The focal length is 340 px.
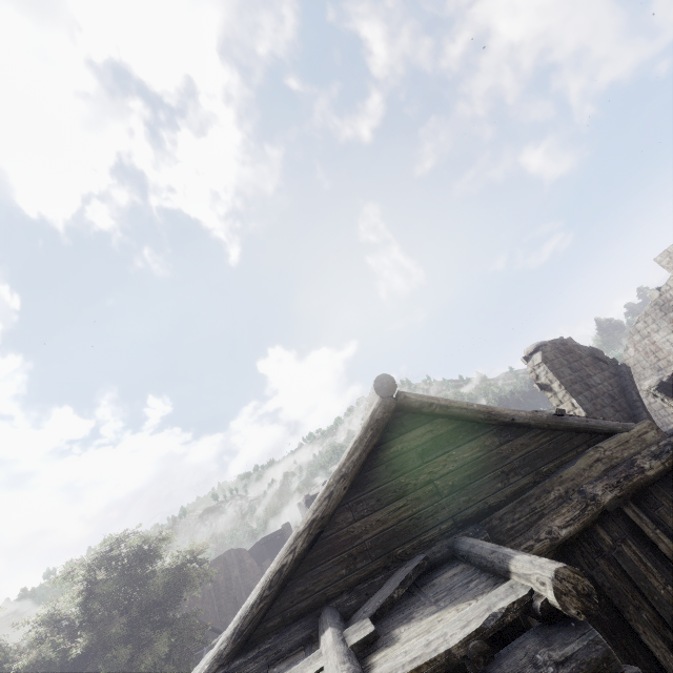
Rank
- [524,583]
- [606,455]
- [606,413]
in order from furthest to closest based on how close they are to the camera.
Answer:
[606,413]
[606,455]
[524,583]

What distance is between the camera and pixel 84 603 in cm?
1869

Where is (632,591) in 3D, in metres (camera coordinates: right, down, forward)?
(4.37, 3.77, 4.97)

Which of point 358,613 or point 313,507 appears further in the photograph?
point 313,507

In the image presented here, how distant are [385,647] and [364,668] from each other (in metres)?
0.31

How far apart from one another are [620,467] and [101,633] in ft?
71.5

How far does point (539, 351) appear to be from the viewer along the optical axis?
35.4ft

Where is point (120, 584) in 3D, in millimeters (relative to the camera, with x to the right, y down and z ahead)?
(-11449, 13120, 17828)

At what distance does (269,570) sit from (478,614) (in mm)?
3093

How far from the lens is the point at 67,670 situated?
1541 centimetres

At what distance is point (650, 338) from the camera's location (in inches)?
801

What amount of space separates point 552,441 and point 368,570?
4041 mm

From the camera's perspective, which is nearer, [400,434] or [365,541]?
[365,541]

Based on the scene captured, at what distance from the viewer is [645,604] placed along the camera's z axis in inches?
192

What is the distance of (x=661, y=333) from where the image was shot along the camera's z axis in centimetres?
1973

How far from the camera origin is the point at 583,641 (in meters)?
3.03

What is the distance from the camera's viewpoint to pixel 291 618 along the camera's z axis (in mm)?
4906

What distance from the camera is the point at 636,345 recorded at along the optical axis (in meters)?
21.2

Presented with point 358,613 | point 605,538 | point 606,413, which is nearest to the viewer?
point 358,613

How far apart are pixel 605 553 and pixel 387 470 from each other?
3.51m

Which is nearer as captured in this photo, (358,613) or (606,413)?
(358,613)

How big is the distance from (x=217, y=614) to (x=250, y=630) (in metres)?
63.1

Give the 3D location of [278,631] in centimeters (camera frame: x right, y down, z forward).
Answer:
(-84, 424, 484)
